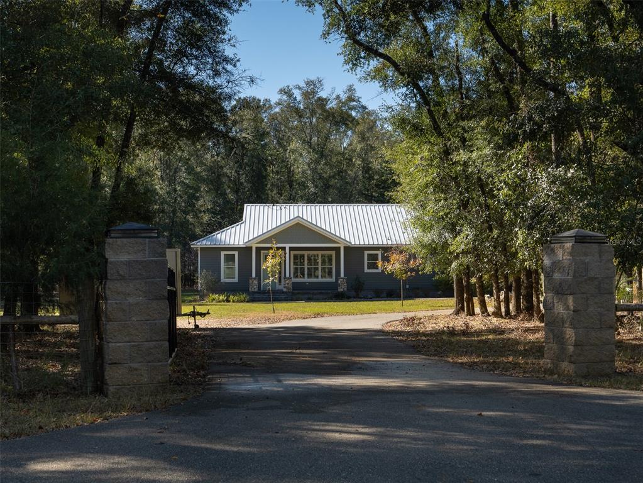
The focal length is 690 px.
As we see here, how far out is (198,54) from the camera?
54.5 ft

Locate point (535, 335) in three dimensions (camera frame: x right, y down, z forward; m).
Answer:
(4.89, 2.15, 15.79)

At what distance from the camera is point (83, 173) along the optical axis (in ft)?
36.9

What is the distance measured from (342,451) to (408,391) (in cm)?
276

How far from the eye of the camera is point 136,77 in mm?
13641

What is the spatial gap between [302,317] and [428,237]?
19.0 feet

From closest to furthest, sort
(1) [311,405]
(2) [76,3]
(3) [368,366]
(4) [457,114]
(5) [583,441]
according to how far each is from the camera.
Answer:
(5) [583,441] < (1) [311,405] < (3) [368,366] < (2) [76,3] < (4) [457,114]

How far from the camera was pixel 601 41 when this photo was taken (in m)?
14.1

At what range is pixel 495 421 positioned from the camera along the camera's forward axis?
249 inches

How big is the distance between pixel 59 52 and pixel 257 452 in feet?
28.4

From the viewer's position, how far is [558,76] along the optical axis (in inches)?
564

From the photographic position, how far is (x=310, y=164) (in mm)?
53406

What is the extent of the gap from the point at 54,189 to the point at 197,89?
906 centimetres

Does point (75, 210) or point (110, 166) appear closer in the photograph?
point (75, 210)

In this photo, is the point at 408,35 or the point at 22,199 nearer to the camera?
the point at 22,199

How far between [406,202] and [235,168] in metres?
31.5

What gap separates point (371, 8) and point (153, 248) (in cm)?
1114

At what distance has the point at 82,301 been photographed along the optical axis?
316 inches

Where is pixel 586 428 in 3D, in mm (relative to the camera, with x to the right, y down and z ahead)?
(2336, 1647, 6074)

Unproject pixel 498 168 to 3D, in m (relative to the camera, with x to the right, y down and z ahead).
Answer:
(4.24, -1.75, 16.48)

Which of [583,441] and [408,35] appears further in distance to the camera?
[408,35]

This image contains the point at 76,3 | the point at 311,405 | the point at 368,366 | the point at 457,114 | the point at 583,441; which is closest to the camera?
the point at 583,441

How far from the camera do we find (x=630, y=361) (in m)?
10.5
